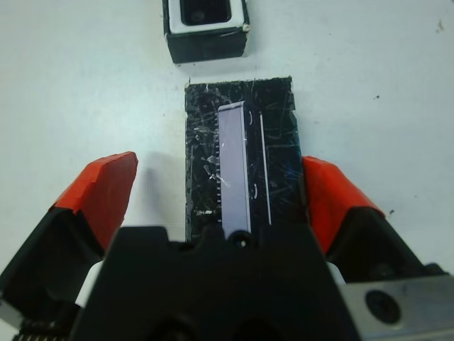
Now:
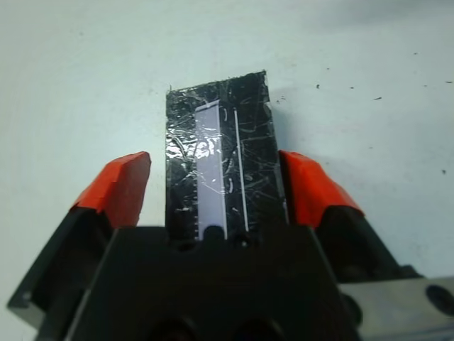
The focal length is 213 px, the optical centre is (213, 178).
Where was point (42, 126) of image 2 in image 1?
out of view
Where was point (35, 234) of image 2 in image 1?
[39, 29]
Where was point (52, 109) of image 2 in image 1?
out of view
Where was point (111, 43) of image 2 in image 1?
out of view
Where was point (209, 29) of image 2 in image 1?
out of view
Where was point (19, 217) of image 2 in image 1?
[23, 21]
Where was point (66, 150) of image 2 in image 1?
out of view
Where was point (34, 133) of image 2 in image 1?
out of view
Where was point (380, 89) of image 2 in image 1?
out of view
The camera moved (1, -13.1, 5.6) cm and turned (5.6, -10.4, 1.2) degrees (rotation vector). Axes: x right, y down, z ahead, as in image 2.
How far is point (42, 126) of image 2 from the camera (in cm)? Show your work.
In image 1: out of view, so can't triangulate
Depth by eye ≈ 16.1 cm
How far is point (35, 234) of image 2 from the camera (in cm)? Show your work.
In image 1: (39, 29)
Lens distortion: too large to triangulate
Depth by eye ≈ 13.4 cm
